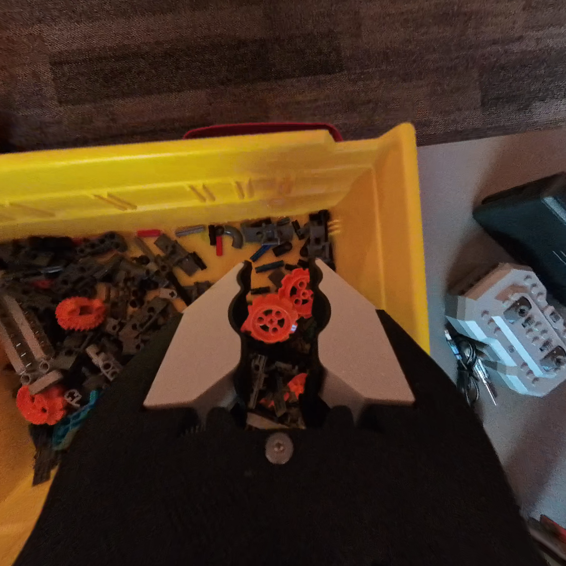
**distance camera the counter at column 444, row 214**
20.3 cm

**Not the pixel distance, the real one: how far is the counter at column 444, row 214 from the spot at column 370, row 195?**
12.0 cm

**Q: distance between the yellow bin at column 183, row 171 and the spot at column 560, row 162?**
30.1 cm

**What's the difference between how far the spot at column 62, row 48 is and how far the spot at column 326, row 197 is from the camera?**
64.5 cm

**Compute the depth of the yellow bin at column 183, row 171 in camera coordinates.**
10.6 cm

**Could you estimate how far the spot at column 284, row 145 is from the camera?**
9.4 cm

**What's the distance from my viewpoint to the spot at column 560, row 162?**
20.2 cm

**what's the real distance the spot at column 326, row 197 to the spot at column 62, row 48**
124.6 cm

